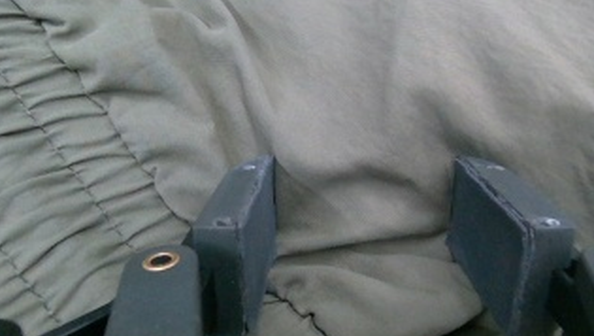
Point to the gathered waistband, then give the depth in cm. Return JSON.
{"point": [16, 153], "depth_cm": 12.4}
